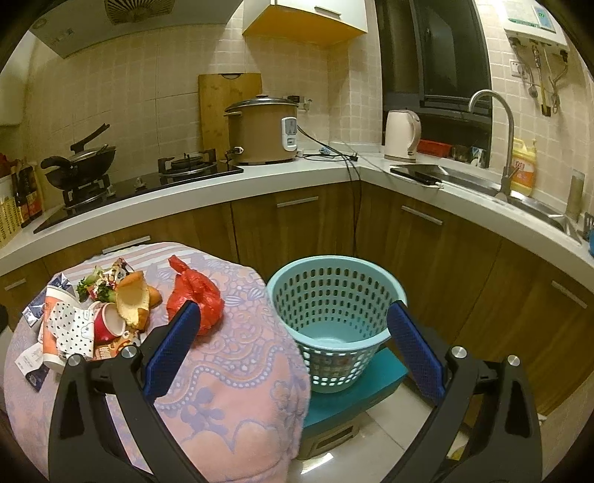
Tell me the depth offset from the red cup at [108, 323] to the light blue basket at [333, 297]. Use a full sentence. The light blue basket at [333, 297] is farther from the camera than the red cup at [108, 323] by 34.5 cm.
What is the depth value of the teal stool at [356, 394]? Use a full sentence. The depth of the teal stool at [356, 394] is 44.6 cm.
Pick the nearer of the peel at [134, 301] and the L-shaped counter at [333, 171]. Use a full sentence. Comparing the peel at [134, 301] with the L-shaped counter at [333, 171], the nearer to the camera is the peel.
Please report the distance between the lens and point [371, 136]. Use a full sentence. The picture puts point [371, 136] at a depth of 119.5 cm.
Between point [360, 314] and point [430, 92], which is at greater depth? Use a full sentence. Between point [360, 314] and point [430, 92], the greater distance from the camera belongs to point [430, 92].
Determine the additional camera distance of point [289, 203] over point [183, 249]. Use a full sentence. From the viewpoint, point [289, 203] is farther than point [183, 249] by approximately 21.1 cm.
Say how far the light blue basket at [333, 297] is from point [289, 203]. Use a full sentence. A string stretched from the light blue basket at [333, 297] to point [289, 203] would measure 29.4 cm.
Distance, the teal stool at [356, 394] to the peel at [134, 301]? Reply in plain English. Straight-line distance, the teal stool at [356, 394] to the peel at [134, 301]: 50.5 cm.
